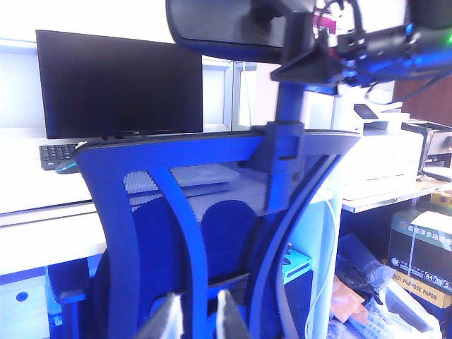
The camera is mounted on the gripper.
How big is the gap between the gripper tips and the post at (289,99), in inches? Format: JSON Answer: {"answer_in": 14.6}
